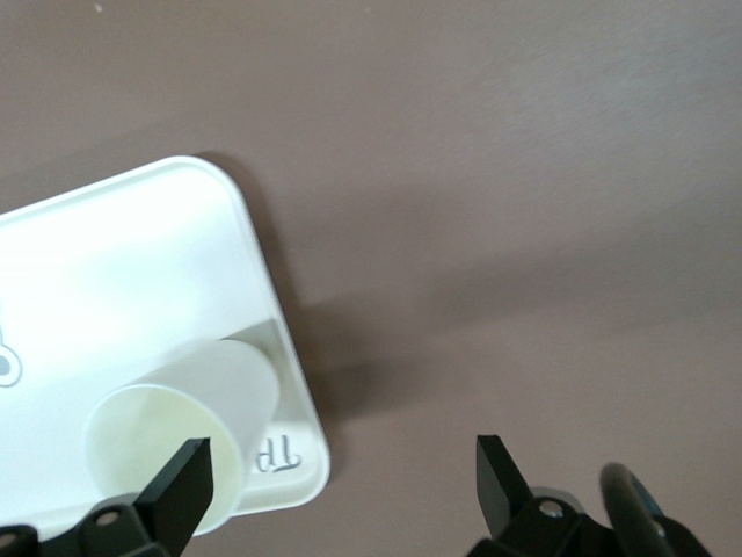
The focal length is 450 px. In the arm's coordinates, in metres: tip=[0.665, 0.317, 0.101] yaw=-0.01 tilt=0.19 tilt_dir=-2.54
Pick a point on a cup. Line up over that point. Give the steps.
Cup: pixel (217, 393)
Where the gripper would land: (380, 342)
Offset right in the picture ~ -0.070 m
Offset up in the picture ~ -0.005 m
Picture right, in the arm's axes = (cos(yaw), sin(yaw)) = (cos(-0.01), sin(-0.01)) = (1.000, -0.010)
Picture up, in the arm's axes = (-sin(yaw), cos(yaw)) = (0.010, 1.000)
Move = offset right * picture right + offset up * picture up = -0.070 * (1.000, -0.010) + (-0.005) * (0.010, 1.000) = (-0.070, -0.004) m
Goal = tip + move = (0.665, 0.317) + (-0.070, -0.004) = (0.595, 0.313) m
Distance to move = sqrt((-0.070)**2 + (-0.004)**2) = 0.070 m
Lined up to begin with (within 0.02 m)? 0.070 >= 0.02, so no
